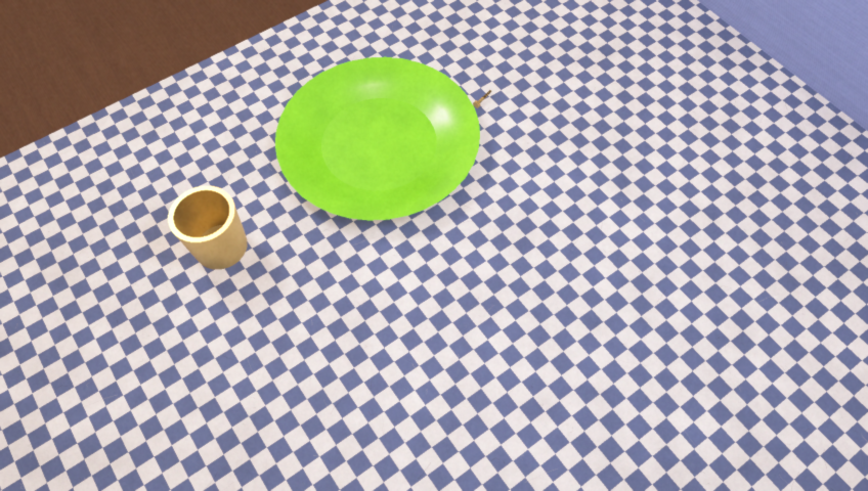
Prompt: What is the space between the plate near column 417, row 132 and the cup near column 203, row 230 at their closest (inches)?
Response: 3 inches.

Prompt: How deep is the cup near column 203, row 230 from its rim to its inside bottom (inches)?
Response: 3 inches.

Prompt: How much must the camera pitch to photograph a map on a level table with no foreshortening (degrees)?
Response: 29 deg.

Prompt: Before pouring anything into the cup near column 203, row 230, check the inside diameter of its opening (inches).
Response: 2 inches.

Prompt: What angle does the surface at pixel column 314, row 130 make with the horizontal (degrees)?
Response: 18 deg.

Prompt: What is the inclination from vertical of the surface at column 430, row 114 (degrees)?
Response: 74 deg.

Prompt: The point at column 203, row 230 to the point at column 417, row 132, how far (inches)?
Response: 11 inches.

